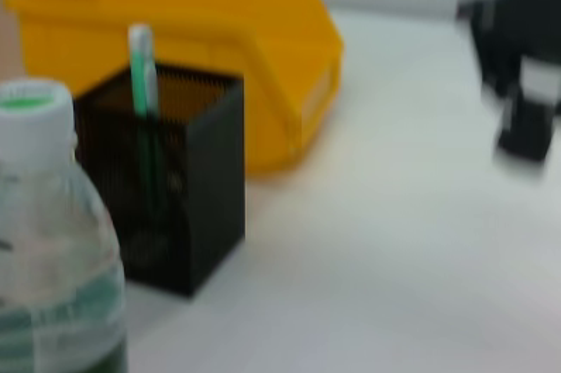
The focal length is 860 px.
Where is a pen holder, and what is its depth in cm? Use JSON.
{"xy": [169, 171], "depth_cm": 44.1}
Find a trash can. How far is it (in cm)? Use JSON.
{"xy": [226, 23], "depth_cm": 54.5}
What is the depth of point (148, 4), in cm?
70.9
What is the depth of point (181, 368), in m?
0.42
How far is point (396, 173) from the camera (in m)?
0.59
